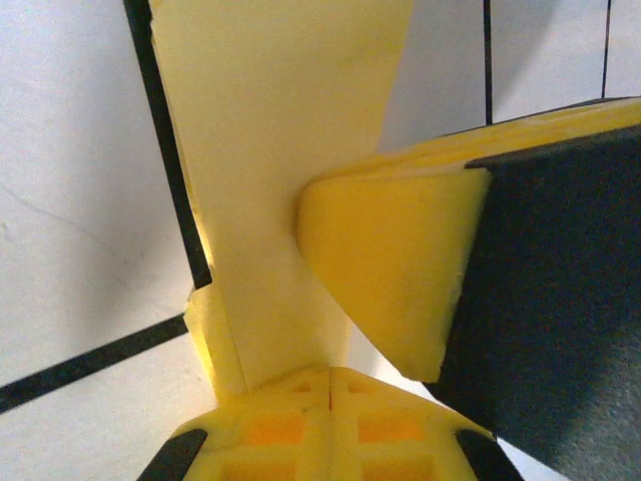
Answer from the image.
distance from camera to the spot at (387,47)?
92 mm

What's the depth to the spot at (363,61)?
87 mm

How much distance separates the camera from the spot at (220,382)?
78 mm

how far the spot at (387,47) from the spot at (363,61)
10 mm

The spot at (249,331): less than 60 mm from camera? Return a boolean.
false

